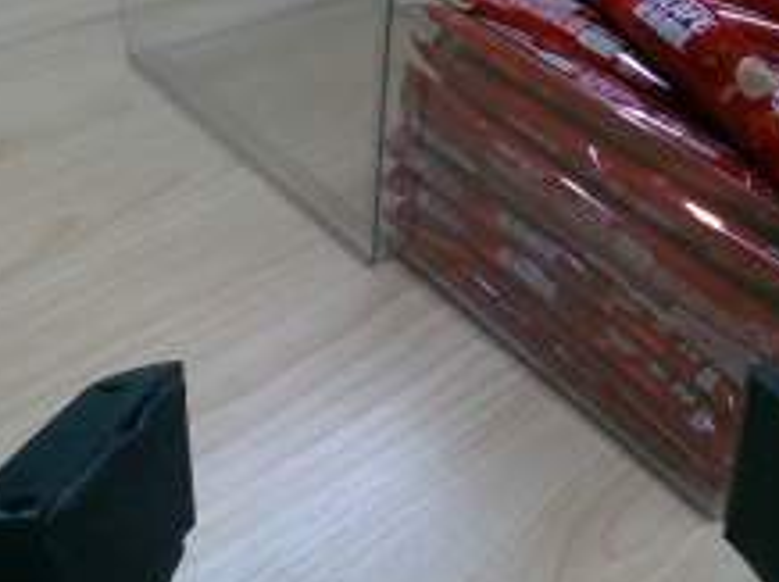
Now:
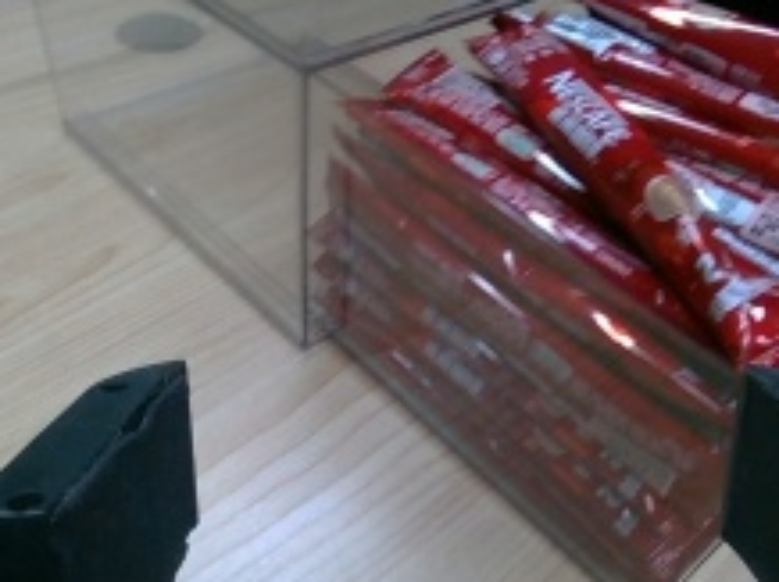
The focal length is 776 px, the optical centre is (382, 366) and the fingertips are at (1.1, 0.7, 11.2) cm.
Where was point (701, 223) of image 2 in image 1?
out of view
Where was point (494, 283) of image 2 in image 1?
[575, 178]
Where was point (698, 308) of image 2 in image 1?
out of view
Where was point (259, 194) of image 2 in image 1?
[326, 122]
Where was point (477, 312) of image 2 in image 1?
[556, 208]
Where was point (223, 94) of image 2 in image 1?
[286, 32]
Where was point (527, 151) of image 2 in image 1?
[608, 50]
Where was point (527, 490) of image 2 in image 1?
[597, 397]
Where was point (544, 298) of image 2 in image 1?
[627, 188]
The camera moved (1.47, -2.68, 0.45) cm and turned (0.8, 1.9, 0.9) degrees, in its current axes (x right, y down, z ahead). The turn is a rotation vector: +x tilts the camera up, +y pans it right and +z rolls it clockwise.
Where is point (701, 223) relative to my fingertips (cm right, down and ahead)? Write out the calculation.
Same point in image 1: out of view, so can't triangulate
Depth ≈ 17.0 cm
Right of the camera = (x - centre x) · depth / focal length = (701 - 382) · 17.0 / 776 = 7.0 cm
Down from the camera = (y - centre y) · depth / focal length = (223 - 366) · 17.0 / 776 = -3.1 cm
Offset = (right, down, depth) - fingertips = (7.0, -3.1, 17.0) - (1.1, 0.7, 11.2) = (5.9, -3.8, 5.8) cm
Between the fingers? no
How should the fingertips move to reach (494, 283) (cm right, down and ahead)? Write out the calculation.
Same point in image 1: (575, 178)
Lens distortion: small
Corrected for the turn = (575, 178) rotated by (-0.8, -1.9, -0.9) degrees = (544, 188)
Shift in y = 188 - 283 = -95 px
Pixels from centre = 188 - 366 = -178 px
Depth = (focal length · move down - pixels from centre · move ahead) / shift = (776 · (-2.68) - (-178) · 0.45) / (-95) = (-2079.68 - (-80.1)) / (-95) = -1999.58 / (-95) = 21.0 cm
Right of the camera = (x - centre x) · depth / focal length = (494 - 382) · 21.0 / 776 = 3.0 cm
Down from the camera = (y - centre y) · depth / focal length = (283 - 366) · 21.0 / 776 = -2.2 cm
Offset = (right, down, depth) - fingertips = (3.0, -2.2, 21.0) - (1.1, 0.7, 11.2) = (1.9, -2.9, 9.8) cm
Between the fingers? no
